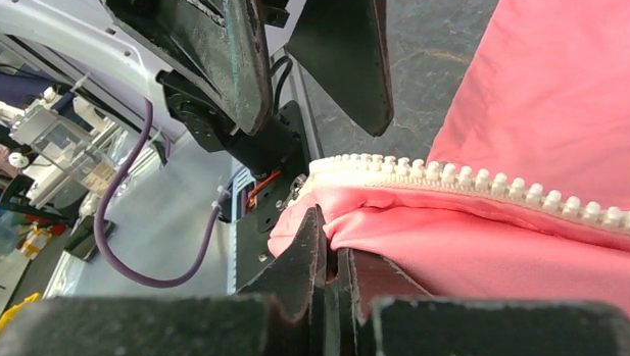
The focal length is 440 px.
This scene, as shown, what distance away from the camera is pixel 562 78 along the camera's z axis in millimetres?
283

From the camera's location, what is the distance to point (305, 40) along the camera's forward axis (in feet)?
0.69

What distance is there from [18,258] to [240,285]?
545.4cm

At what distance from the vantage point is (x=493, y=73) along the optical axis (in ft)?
1.02

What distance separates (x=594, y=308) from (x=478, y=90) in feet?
1.00

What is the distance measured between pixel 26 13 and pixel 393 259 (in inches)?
17.03

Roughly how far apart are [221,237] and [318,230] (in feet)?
1.28

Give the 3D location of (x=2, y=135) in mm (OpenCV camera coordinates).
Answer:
(-803, -111, 1171)

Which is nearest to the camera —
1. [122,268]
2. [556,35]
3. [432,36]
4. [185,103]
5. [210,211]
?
[556,35]

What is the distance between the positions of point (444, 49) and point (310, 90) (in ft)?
0.65

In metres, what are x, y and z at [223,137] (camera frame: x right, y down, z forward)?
(-0.086, -0.039, 0.421)

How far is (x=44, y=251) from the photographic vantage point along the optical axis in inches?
189.39

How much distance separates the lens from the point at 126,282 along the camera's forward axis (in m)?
0.59

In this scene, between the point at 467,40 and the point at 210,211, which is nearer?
the point at 467,40

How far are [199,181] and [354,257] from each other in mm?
558

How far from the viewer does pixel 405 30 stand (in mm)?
498

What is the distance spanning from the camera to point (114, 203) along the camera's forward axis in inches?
32.89

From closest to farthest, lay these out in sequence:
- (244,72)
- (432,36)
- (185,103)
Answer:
(244,72) < (185,103) < (432,36)

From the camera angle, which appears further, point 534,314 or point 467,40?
point 467,40

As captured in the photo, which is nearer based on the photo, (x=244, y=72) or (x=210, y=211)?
(x=244, y=72)

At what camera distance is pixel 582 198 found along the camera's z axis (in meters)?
0.23

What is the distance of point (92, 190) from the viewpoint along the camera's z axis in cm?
85.2

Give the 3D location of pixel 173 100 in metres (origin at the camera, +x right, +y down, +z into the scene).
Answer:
(-0.127, -0.070, 0.403)
